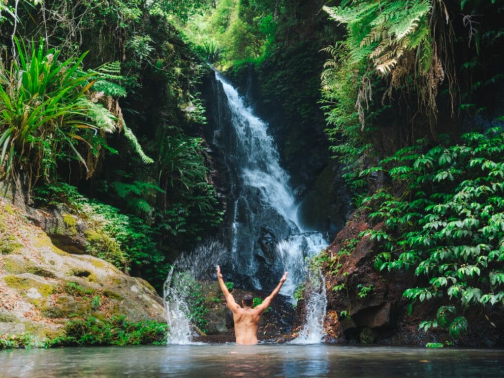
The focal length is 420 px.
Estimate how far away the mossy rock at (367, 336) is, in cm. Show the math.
Opposite edges: (367, 327), (367, 344)
Actual span ≈ 26.8 cm
Apparent span = 344 - 327 = 17 px
Depth = focal length · actual span / apparent span = 420 · 26.8 / 17 = 662.1 cm
